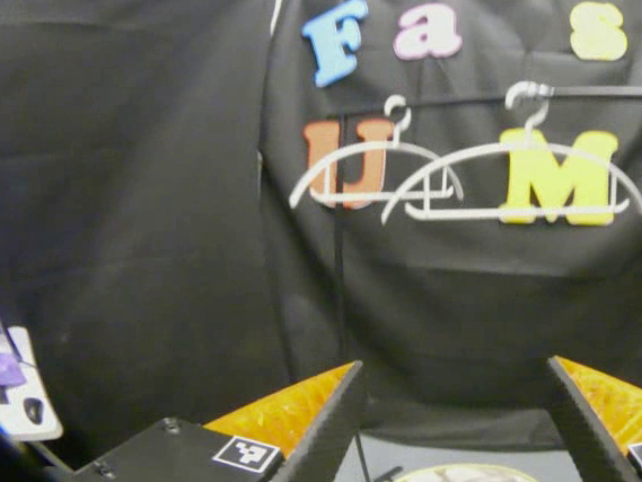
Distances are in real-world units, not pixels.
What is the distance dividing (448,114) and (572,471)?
1.366 meters

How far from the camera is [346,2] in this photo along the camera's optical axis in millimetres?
980

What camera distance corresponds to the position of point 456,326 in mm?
973

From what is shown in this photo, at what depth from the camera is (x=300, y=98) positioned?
1.117m

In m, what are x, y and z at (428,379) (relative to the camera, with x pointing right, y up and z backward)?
(0.307, -0.516, -1.076)

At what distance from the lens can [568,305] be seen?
0.801m

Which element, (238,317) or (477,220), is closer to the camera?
(477,220)

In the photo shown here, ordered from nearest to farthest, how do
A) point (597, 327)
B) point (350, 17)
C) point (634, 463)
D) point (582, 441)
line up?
1. point (634, 463)
2. point (582, 441)
3. point (597, 327)
4. point (350, 17)

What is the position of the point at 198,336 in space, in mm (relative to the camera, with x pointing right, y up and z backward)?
(-414, -331, -1070)

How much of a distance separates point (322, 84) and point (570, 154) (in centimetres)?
78.0

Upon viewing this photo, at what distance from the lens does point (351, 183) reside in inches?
40.23

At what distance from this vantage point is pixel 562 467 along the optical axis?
806mm

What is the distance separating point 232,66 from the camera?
103.2cm

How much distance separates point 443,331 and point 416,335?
0.087 meters

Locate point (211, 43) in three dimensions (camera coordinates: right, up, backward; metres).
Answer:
(-0.414, 0.649, -0.953)

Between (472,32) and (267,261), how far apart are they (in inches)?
40.99

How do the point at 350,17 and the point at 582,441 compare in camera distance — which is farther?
the point at 350,17

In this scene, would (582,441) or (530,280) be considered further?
(530,280)

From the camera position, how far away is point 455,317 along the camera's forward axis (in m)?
0.967

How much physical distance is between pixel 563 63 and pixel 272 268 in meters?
1.147

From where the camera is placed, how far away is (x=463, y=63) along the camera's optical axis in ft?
2.766

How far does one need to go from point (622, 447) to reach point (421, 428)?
1.326m

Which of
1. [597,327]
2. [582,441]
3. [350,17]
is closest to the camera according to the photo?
[582,441]
